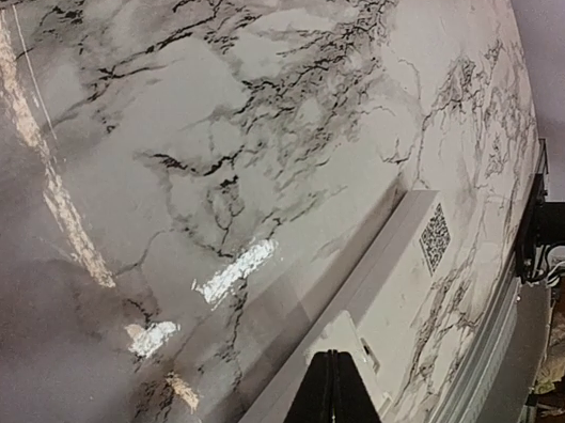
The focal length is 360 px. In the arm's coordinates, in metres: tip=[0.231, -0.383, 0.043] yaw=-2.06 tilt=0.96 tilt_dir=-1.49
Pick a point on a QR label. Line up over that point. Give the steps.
QR label: pixel (435, 238)
Where the gripper would land: (257, 336)
Gap right in the image ~ 0.091 m
Gap up in the image ~ 0.026 m
Image right, in the arm's axes = (cos(yaw), sin(yaw)) = (cos(-2.06), sin(-2.06)) = (-0.470, -0.883)
Image up, in the arm's axes = (-sin(yaw), cos(yaw)) = (0.883, -0.470)
Move = gap right * image right + gap up * image up = 0.091 * (-0.470, -0.883) + 0.026 * (0.883, -0.470) = (-0.020, -0.093) m
Goal = tip + move = (0.231, -0.383) + (-0.020, -0.093) = (0.211, -0.476) m
Distance to move = sqrt((-0.020)**2 + (-0.093)**2) = 0.095 m
Lined up already (within 0.02 m)? 0.095 >= 0.02, so no
